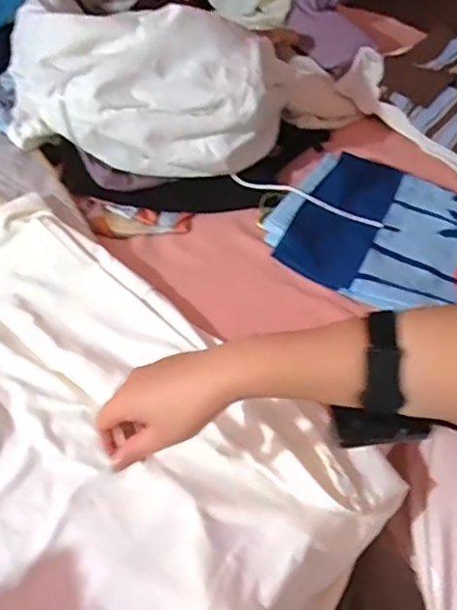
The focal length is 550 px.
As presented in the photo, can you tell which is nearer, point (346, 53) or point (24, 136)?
point (24, 136)

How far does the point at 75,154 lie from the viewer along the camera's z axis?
76.4cm

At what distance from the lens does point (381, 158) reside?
86.6cm

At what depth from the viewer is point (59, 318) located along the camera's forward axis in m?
0.638

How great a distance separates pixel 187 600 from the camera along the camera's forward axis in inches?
17.89

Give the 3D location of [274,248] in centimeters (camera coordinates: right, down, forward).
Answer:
(5.9, -7.2, 71.3)

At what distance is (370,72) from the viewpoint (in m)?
0.918

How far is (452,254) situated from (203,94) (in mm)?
382

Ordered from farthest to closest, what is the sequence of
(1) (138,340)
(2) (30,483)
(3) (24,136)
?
(3) (24,136) > (1) (138,340) > (2) (30,483)

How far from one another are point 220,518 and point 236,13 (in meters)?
0.951

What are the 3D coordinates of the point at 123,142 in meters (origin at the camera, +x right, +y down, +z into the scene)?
(-0.137, -0.212, 0.728)

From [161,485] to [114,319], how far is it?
210 mm

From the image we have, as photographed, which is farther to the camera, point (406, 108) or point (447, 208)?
point (406, 108)

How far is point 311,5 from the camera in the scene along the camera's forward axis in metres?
1.069

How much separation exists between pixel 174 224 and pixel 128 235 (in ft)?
0.215

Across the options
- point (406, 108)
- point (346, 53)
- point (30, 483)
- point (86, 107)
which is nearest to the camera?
point (30, 483)

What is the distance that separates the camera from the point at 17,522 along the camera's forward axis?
1.605 feet

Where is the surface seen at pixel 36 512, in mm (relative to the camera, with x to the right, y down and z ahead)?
(-177, 190, 497)

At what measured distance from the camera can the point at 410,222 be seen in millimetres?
766

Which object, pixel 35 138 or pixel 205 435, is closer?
pixel 205 435

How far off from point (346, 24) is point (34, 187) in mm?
644

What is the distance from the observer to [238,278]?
0.705 m

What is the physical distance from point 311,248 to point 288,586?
0.394 m
